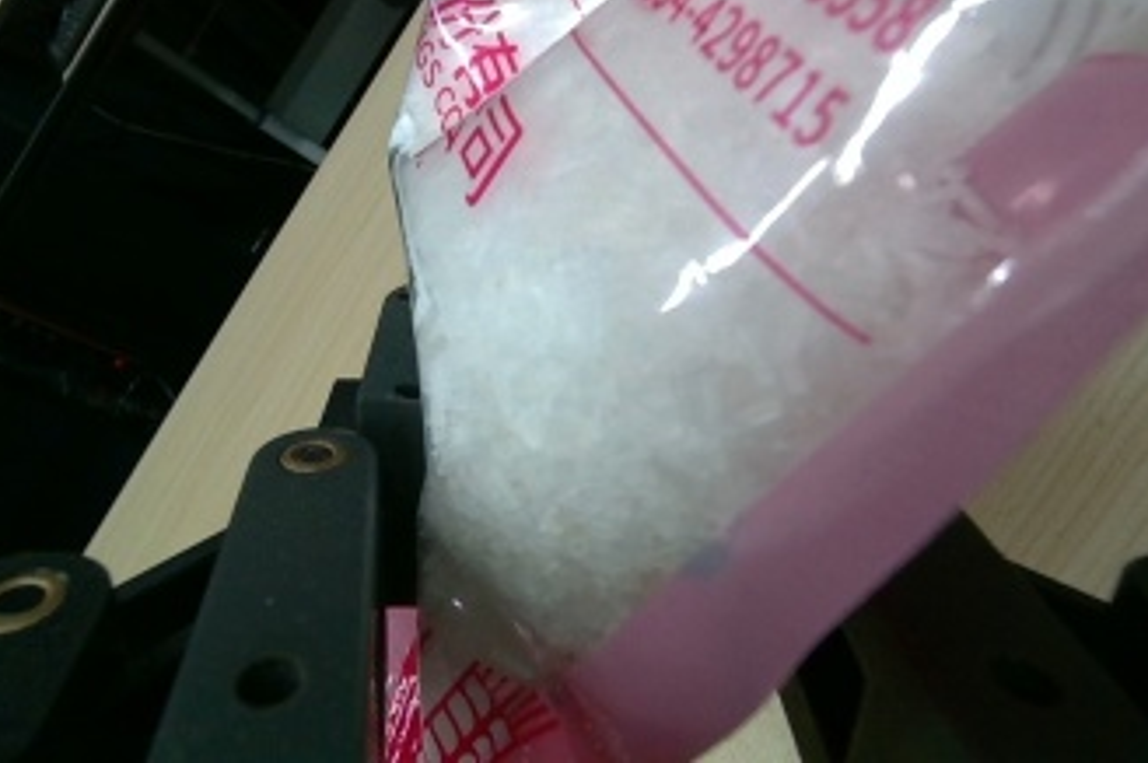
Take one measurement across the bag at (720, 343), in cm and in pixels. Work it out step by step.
Physical span ≈ 6.2 cm
Edge pixels: (418, 343), (1114, 343)
Span in pixels = 1114 − 418 = 696 px
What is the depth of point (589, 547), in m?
0.068
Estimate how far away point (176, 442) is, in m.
0.477
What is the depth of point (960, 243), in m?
0.051
